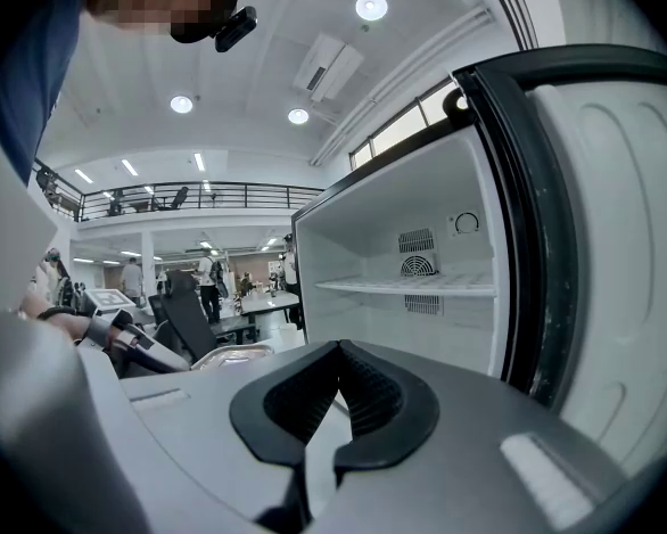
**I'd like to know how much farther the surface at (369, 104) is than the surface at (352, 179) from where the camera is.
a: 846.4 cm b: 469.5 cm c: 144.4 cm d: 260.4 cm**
d

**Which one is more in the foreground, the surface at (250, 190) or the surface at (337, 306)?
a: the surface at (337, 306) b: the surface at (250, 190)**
a

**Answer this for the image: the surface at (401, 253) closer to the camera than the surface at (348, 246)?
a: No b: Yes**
b

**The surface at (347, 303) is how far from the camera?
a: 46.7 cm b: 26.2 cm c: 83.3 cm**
a

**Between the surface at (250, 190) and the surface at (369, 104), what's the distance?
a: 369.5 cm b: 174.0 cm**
a

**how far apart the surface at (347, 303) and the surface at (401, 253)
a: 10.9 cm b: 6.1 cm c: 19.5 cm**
c

